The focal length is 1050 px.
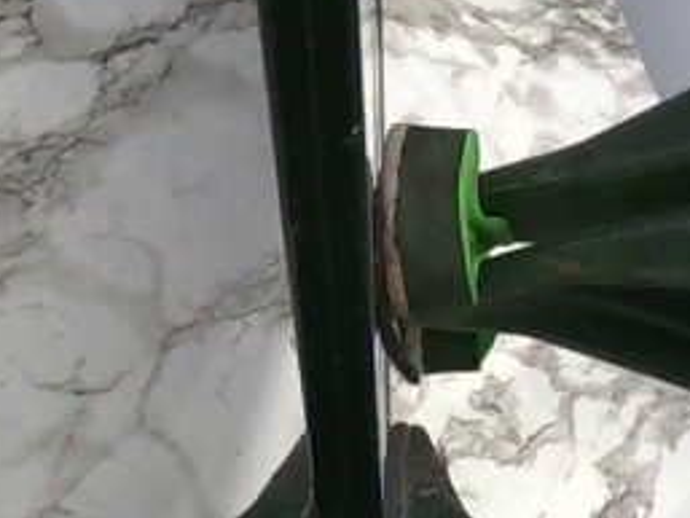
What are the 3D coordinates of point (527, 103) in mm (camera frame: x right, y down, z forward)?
(100, -84, 571)

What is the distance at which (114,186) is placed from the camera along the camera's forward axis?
0.377 meters

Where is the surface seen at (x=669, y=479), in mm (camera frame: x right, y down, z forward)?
(172, 116, 539)

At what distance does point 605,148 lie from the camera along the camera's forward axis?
197 millimetres

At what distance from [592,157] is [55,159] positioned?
221mm

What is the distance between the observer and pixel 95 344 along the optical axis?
1.147 ft

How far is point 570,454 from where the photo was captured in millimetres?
491

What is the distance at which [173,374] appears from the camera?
0.365 m

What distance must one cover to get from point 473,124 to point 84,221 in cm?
23.3

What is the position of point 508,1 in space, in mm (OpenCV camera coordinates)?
(93, -145, 597)

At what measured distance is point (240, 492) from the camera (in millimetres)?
366

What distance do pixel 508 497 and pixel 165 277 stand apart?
0.183m

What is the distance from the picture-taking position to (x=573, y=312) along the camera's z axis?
20.9 centimetres

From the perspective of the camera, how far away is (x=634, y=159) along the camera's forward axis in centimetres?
19.3

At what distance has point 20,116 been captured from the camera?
36.3 centimetres

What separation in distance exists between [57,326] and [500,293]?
0.186m

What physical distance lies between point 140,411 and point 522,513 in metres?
0.189
